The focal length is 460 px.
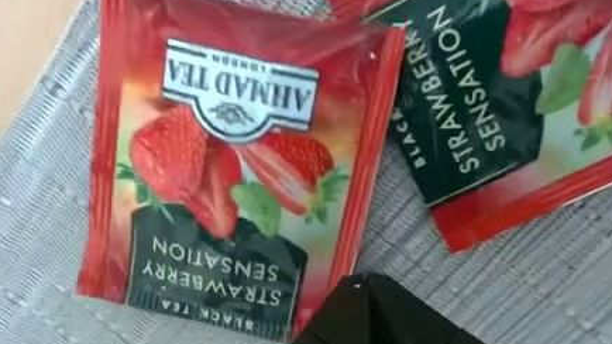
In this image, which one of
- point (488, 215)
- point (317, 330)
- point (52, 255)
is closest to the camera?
point (317, 330)

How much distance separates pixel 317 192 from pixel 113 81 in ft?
0.16

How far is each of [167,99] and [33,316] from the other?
0.241 ft

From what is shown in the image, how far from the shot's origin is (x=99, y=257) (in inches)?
4.24

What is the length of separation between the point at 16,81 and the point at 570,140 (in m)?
0.12

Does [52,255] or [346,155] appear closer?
[346,155]

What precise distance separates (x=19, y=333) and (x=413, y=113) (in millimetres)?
119

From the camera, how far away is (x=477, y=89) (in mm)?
90

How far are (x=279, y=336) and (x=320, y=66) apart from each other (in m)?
0.06

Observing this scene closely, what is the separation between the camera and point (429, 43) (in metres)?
0.09

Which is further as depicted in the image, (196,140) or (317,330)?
(196,140)

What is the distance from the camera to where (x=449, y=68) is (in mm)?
91

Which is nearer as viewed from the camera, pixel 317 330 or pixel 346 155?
pixel 317 330

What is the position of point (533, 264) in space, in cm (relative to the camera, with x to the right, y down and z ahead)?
(5.0, 2.0, 9.7)

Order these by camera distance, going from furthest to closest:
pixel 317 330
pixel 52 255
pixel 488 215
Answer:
pixel 52 255, pixel 488 215, pixel 317 330

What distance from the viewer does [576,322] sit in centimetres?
9.9

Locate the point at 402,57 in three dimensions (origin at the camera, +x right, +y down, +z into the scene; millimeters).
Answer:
(19, -22, 91)

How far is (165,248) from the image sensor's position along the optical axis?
4.13 inches

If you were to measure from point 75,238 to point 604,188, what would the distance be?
0.401ft

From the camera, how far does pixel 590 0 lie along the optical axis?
0.08 m

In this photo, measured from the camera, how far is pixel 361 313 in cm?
8.0

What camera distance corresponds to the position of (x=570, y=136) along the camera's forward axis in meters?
0.09

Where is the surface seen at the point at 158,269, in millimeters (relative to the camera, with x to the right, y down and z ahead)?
(-34, 23, 106)
